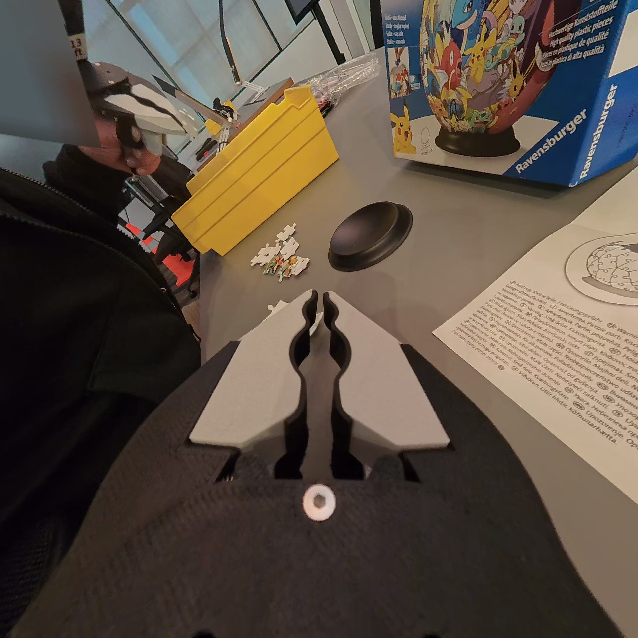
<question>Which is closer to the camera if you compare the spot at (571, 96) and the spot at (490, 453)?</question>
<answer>That's the spot at (490, 453).</answer>
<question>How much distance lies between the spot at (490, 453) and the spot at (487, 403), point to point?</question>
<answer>The distance is about 8.5 cm.</answer>
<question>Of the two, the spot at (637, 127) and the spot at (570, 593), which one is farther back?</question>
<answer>Farther: the spot at (637, 127)</answer>
